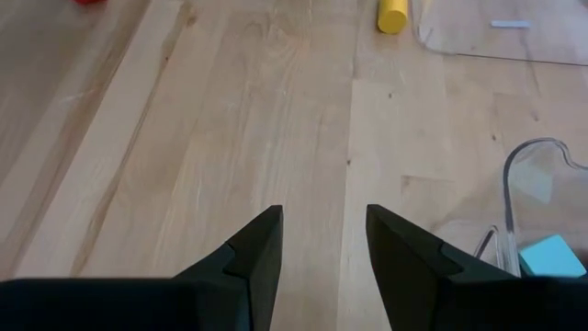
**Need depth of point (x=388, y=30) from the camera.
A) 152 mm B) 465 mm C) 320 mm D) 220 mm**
C)

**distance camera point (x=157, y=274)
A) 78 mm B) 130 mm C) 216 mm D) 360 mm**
C)

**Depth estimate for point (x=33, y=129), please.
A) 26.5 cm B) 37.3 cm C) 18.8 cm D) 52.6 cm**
A)

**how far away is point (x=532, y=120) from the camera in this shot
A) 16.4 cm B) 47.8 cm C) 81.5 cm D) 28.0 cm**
D)

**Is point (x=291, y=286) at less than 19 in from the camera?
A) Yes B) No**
A)

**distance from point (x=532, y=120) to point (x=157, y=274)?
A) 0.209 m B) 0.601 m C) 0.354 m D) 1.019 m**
C)

